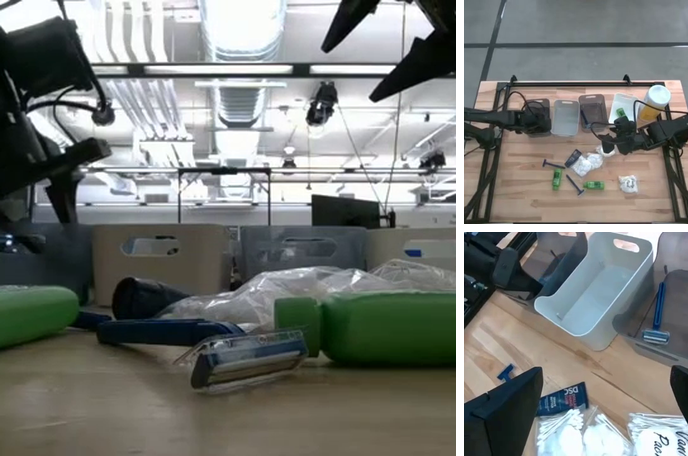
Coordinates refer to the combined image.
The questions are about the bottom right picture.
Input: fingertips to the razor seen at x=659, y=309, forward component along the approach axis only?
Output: 24.3 cm
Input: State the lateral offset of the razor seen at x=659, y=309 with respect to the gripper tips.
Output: 10.1 cm right
